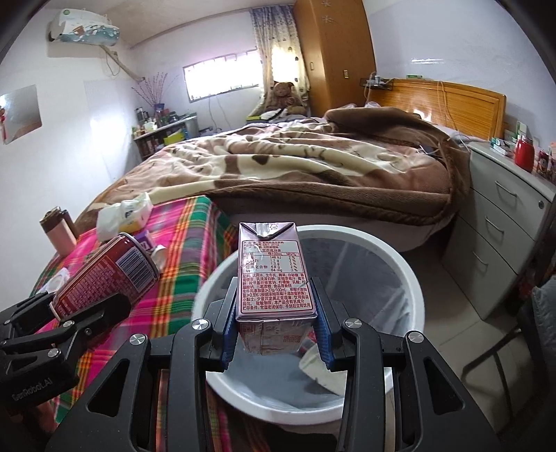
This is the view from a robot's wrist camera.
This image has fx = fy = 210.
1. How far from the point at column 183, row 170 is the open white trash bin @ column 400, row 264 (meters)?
They're about 0.909 metres apart.
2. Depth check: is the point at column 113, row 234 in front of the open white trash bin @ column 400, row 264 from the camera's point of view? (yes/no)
No.
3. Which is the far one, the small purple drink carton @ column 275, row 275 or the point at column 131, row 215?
The point at column 131, row 215 is more distant.
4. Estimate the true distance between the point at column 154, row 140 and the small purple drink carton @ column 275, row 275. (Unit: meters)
Looks like 2.705 metres.
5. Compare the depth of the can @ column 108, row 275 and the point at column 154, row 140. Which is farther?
The point at column 154, row 140, by depth.
